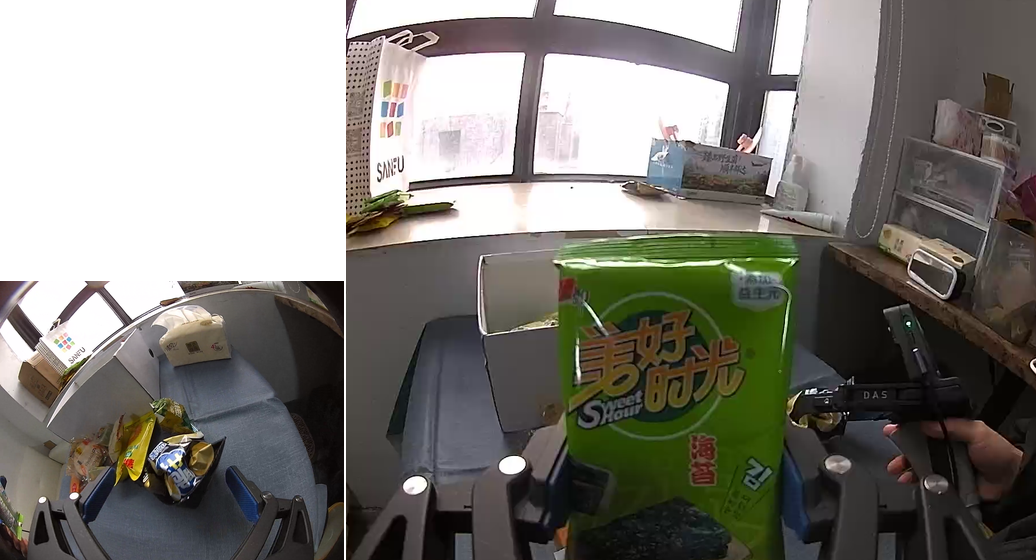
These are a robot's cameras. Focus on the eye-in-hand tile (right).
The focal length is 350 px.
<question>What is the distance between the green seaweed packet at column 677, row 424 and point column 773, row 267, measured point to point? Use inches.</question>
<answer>1.8 in.</answer>
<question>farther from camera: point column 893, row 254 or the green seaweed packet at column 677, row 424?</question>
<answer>Point column 893, row 254.</answer>
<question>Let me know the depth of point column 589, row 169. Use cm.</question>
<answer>105.9 cm.</answer>
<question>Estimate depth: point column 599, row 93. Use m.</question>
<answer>0.963 m.</answer>
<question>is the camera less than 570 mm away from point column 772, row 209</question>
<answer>No.</answer>
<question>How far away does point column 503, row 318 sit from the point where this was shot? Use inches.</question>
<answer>17.7 in.</answer>
